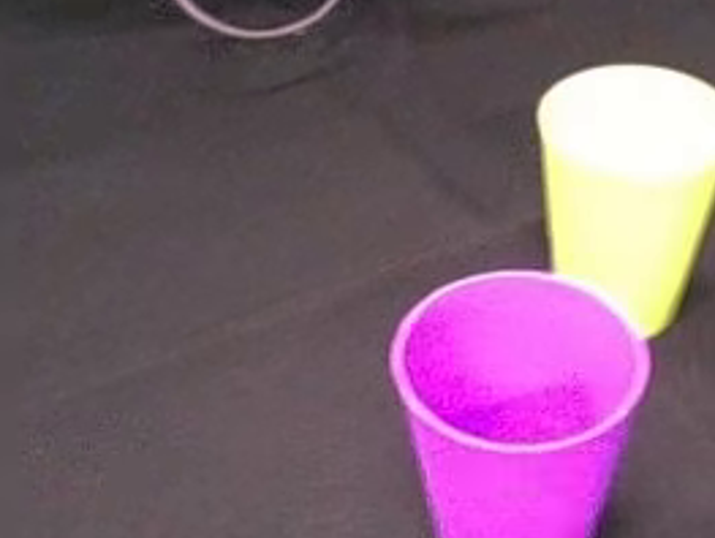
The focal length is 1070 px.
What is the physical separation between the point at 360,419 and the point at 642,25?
0.303 meters

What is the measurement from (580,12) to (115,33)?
23.5 centimetres

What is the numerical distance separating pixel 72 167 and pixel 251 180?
7.6cm

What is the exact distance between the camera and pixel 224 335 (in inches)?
15.73

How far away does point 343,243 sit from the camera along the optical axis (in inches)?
17.13

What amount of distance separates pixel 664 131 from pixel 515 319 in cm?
10.3

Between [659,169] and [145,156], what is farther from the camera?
[145,156]

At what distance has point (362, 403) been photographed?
0.368 m

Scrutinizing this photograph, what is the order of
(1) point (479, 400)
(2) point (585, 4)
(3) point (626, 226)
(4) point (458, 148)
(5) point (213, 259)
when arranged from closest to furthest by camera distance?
(1) point (479, 400) → (3) point (626, 226) → (5) point (213, 259) → (4) point (458, 148) → (2) point (585, 4)

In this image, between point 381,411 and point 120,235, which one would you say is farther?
point 120,235

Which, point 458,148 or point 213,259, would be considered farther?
point 458,148

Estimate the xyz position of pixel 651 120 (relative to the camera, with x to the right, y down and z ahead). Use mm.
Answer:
(99, -51, 360)

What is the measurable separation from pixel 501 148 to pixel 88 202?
0.570 feet

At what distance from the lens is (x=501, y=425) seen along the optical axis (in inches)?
12.60

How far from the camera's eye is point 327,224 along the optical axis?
44.5cm

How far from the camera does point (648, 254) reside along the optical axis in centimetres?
34.6

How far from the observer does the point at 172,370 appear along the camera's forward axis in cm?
38.8

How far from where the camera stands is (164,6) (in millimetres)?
589

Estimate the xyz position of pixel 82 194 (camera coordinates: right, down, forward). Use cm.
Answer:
(-11.0, -2.9, 47.1)

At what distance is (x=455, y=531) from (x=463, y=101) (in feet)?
0.883

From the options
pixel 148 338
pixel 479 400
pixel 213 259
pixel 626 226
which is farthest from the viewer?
pixel 213 259

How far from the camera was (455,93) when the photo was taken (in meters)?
0.514

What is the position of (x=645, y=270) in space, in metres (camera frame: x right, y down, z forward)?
(0.096, 0.000, 0.351)
